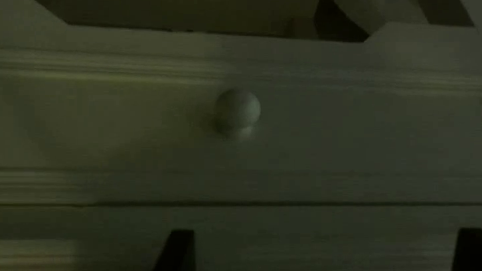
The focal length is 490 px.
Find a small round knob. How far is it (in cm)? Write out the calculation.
Pixel: (239, 106)
Edges: (238, 88), (238, 137)
Size in the image = 137 - 88 = 49 px
Actual size ≈ 2.0 cm
Depth = focal length * actual size / size in the image = 490 * 2.0 / 49 = 20.0 cm
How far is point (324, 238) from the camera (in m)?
0.179
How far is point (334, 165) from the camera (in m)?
0.204
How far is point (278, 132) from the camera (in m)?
0.210
